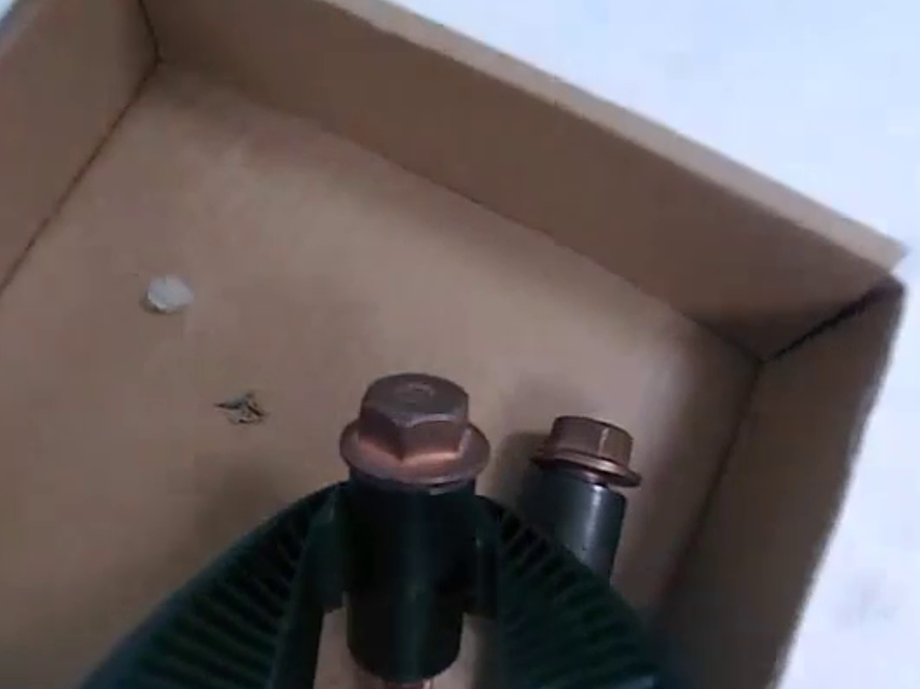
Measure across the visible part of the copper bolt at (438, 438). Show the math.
Physical span ≈ 2.0 cm
Opposite edges: (358, 414), (487, 453)
Span in pixels = √((487 - 358)² + (453 - 414)²) = 135 px
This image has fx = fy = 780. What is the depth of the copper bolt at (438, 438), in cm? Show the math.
Distance from the camera = focal length × physical span / span in pixels = 780 × 2.0 / 135 = 11.6 cm
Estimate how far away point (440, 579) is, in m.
0.119
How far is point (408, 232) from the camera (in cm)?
16.3
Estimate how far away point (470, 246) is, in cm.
16.3
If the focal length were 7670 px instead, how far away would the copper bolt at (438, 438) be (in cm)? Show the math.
Distance from the camera = focal length × physical span / span in pixels = 7670 × 2.0 / 135 = 113.6 cm
